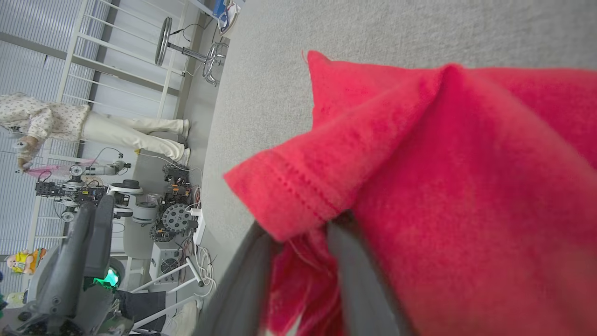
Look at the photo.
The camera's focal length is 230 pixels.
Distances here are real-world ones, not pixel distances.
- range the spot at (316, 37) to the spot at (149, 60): 312.3cm
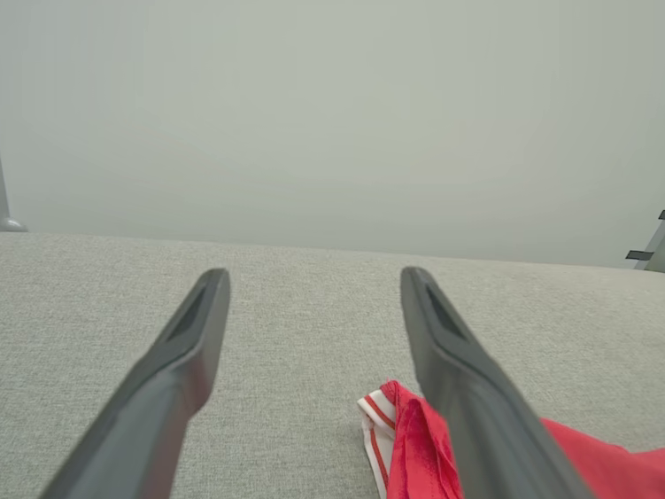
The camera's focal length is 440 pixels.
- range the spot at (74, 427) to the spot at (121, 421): 22.0cm
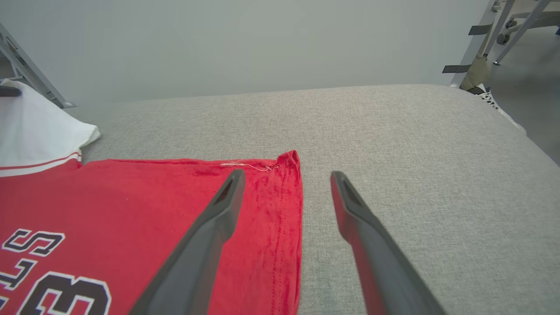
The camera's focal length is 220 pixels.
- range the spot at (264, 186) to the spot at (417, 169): 16.2cm
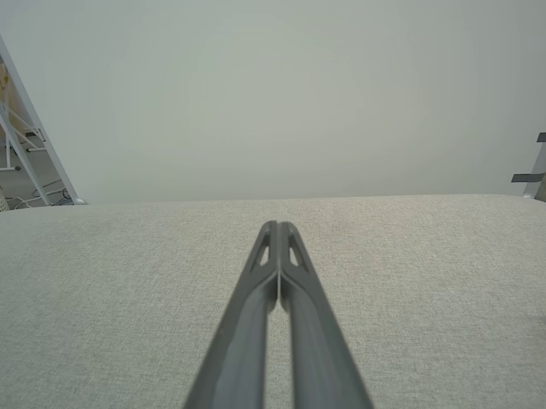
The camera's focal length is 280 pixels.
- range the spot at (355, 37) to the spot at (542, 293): 48.6cm
